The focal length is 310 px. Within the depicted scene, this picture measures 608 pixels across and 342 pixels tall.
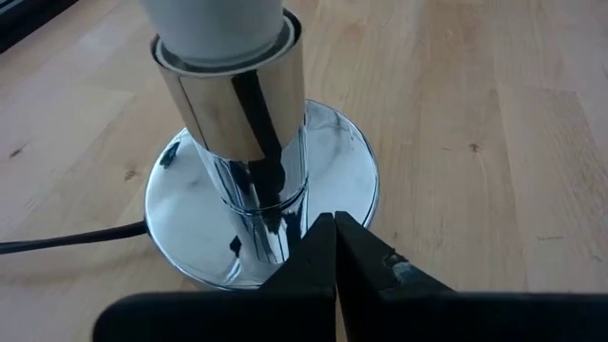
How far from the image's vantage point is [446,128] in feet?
0.607

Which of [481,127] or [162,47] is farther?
[481,127]

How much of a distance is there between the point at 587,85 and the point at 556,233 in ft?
0.403

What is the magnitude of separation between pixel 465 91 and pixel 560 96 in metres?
0.059

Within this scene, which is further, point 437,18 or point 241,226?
point 437,18

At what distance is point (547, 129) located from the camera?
0.596 ft

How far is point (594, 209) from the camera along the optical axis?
152 mm

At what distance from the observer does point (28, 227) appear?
0.527 feet

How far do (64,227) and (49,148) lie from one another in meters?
0.063

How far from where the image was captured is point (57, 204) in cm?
16.9

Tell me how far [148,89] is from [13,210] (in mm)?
109

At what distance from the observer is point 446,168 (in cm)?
16.9

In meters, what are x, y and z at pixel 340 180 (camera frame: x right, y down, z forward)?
(0.015, 0.003, 0.135)

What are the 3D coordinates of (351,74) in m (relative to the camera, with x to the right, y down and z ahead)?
(0.032, -0.069, 0.215)

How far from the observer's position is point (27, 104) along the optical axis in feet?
0.701

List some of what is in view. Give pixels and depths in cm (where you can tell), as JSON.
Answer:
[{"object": "chrome socket", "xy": [237, 104]}, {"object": "thin black cord", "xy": [66, 239]}, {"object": "socket collar", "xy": [214, 111], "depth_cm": 7.0}, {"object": "round mirror-like base disc", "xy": [180, 223]}]

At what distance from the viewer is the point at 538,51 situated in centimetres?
22.3

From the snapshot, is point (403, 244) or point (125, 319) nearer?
point (125, 319)
